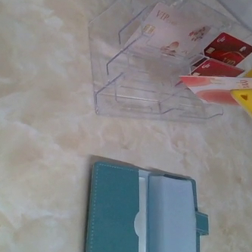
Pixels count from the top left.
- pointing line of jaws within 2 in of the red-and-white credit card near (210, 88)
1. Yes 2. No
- 2
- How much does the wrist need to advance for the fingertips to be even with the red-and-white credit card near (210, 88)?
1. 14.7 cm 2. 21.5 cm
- 1
